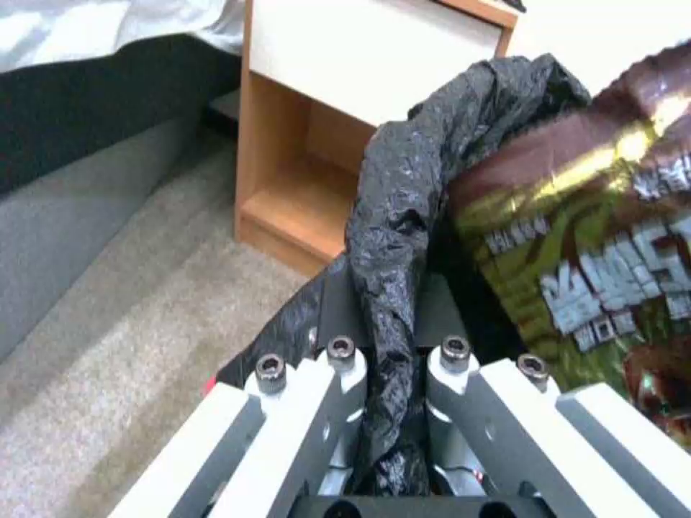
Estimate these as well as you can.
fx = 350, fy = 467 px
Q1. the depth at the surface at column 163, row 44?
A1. Roughly 50.5 cm.

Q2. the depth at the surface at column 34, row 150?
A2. Roughly 39.7 cm.

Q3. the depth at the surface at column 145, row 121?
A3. Roughly 54.3 cm.

